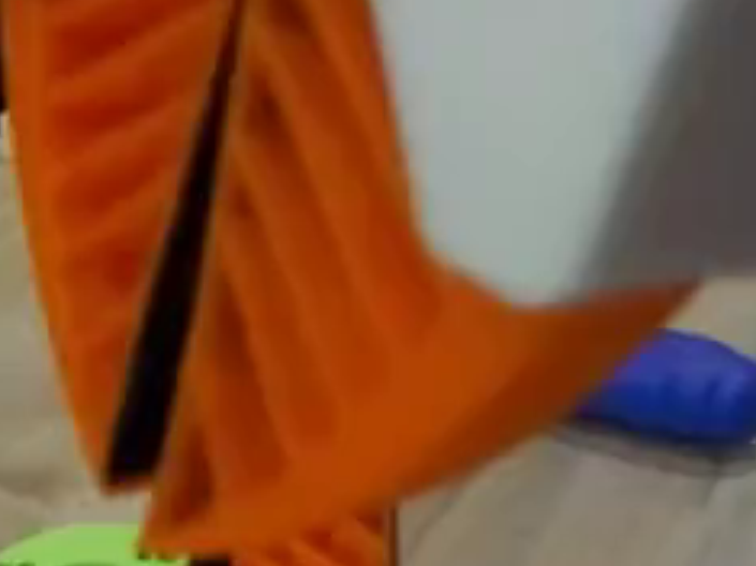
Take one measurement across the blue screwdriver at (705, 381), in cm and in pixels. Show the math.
True size ~ 4.7 cm
Edges: (689, 449), (716, 339)
Size in the image = sqrt((716 - 689)**2 + (449 - 339)**2) = 113 px
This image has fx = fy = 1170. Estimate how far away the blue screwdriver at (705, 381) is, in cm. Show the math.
Depth = focal length * true size / size in the image = 1170 * 4.7 / 113 = 48.7 cm
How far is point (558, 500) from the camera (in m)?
0.473
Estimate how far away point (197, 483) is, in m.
0.132
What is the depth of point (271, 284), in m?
0.118
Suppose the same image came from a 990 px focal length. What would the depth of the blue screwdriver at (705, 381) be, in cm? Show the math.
Depth = focal length * true size / size in the image = 990 * 4.7 / 113 = 41.2 cm
